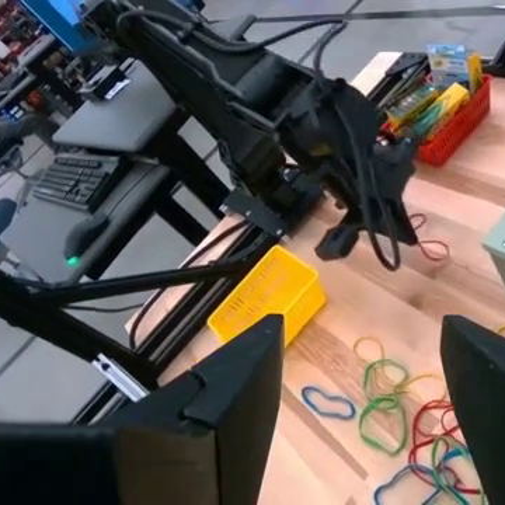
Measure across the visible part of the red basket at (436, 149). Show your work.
Actual span ~ 14.2 cm
Edge pixels: (425, 162), (490, 90)
Span in pixels = sqrt((490 - 425)**2 + (162 - 90)**2) = 97 px
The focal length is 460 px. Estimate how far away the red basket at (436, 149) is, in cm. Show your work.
Depth = focal length * actual span / span in pixels = 460 * 14.2 / 97 = 67.3 cm
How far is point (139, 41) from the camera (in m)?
0.533
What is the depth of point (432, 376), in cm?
50.0
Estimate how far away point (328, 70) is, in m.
3.035
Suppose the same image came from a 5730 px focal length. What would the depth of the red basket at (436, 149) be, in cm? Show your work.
Depth = focal length * actual span / span in pixels = 5730 * 14.2 / 97 = 838.8 cm
